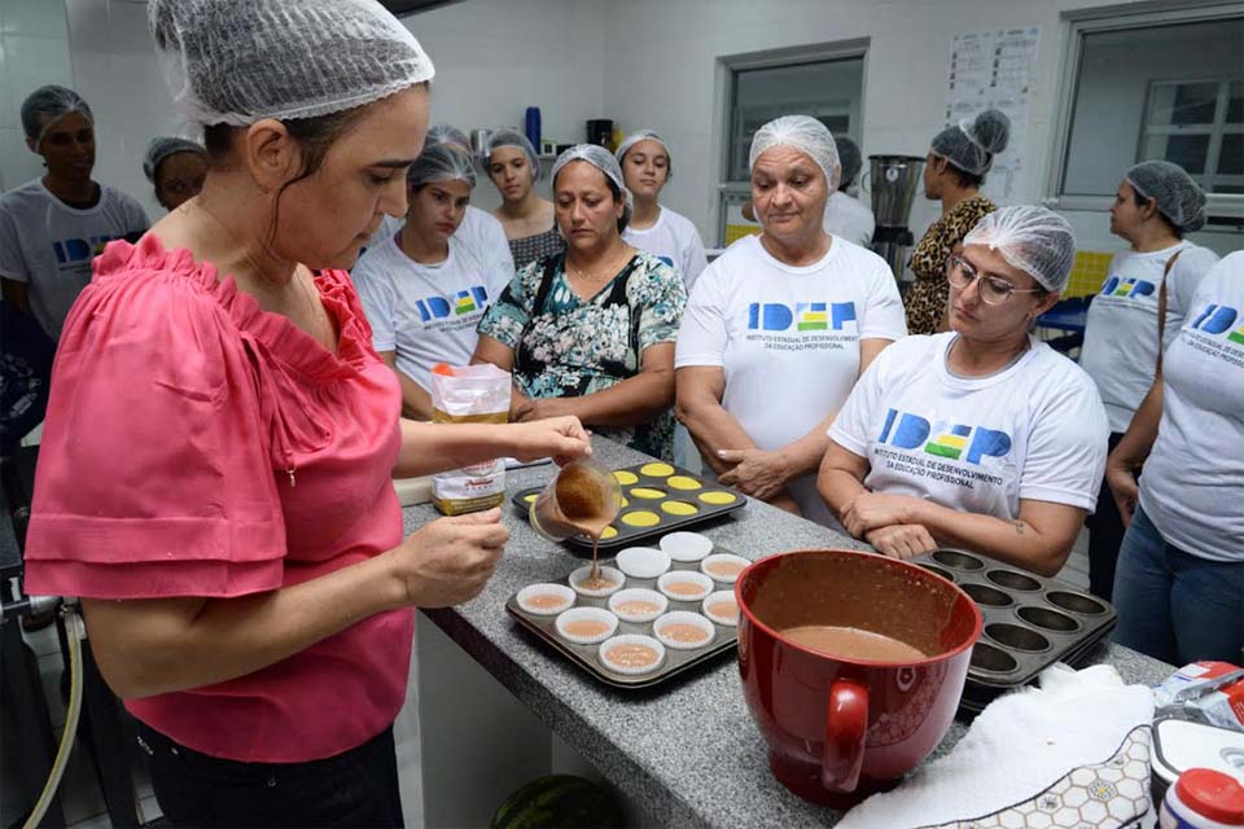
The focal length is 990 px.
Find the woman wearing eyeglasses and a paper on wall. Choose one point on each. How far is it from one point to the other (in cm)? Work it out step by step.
Woman wearing eyeglasses: pixel (976, 416), depth ≈ 178.4 cm
Paper on wall: pixel (997, 90), depth ≈ 391.8 cm
Gap across the image ≈ 154.4 cm
Depth gap = 391.8 − 178.4 = 213.4 cm
Total distance = √(gap across the image² + depth gap²) = √(154.4² + 213.4²) = 263.4 cm
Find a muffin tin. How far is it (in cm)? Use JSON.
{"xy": [651, 503], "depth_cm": 165.8}
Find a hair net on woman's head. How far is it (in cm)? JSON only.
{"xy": [1029, 242], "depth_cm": 180.5}
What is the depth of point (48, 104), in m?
2.925
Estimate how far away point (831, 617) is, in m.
1.170
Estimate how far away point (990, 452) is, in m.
1.759
